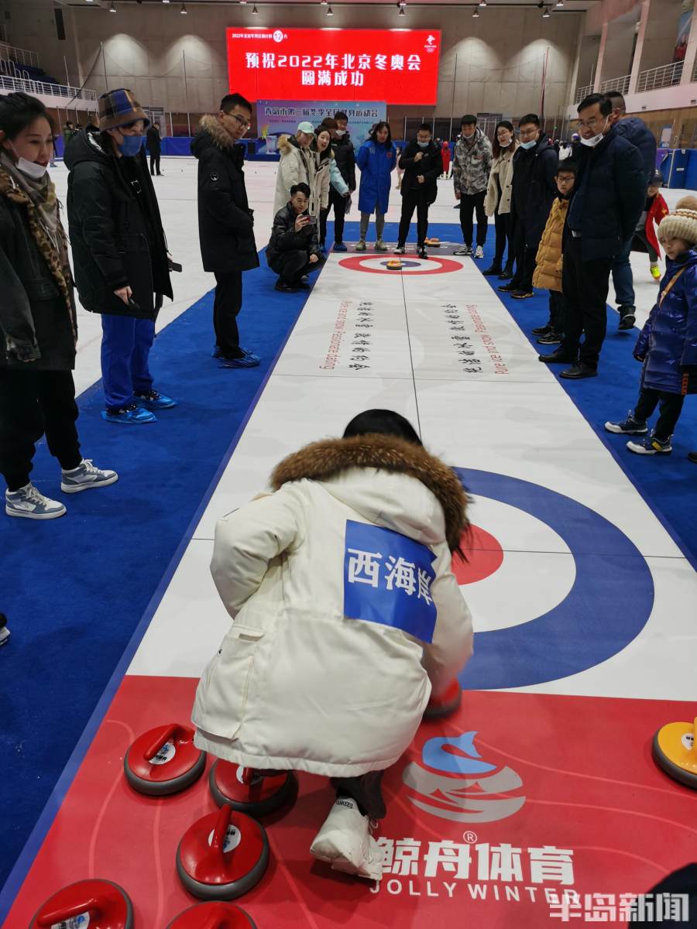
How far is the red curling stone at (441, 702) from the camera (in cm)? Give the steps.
Edge pixels: (423, 720), (462, 691)
Real size ~ 13.3 cm
Size in the image = sqrt((462 - 423)**2 + (720 - 691)**2) = 49 px
Focal length ~ 670 px
Distance = focal length * real size / size in the image = 670 * 13.3 / 49 = 181.9 cm
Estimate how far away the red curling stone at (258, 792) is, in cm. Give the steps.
Edge pixels: (208, 784), (296, 798)
Real size ~ 20.7 cm
Size in the image = sqrt((296 - 208)**2 + (798 - 784)**2) = 89 px
Distance = focal length * real size / size in the image = 670 * 20.7 / 89 = 155.8 cm
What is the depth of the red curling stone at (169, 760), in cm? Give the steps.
Edge pixels: (123, 760), (206, 760)
Real size ~ 20.0 cm
Size in the image = 206 - 123 = 83 px
Distance = focal length * real size / size in the image = 670 * 20.0 / 83 = 161.4 cm
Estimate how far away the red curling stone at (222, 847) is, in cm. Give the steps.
Edge pixels: (224, 805), (223, 900)
Real size ~ 19.8 cm
Size in the image = sqrt((224 - 223)**2 + (900 - 805)**2) = 95 px
Distance = focal length * real size / size in the image = 670 * 19.8 / 95 = 139.6 cm
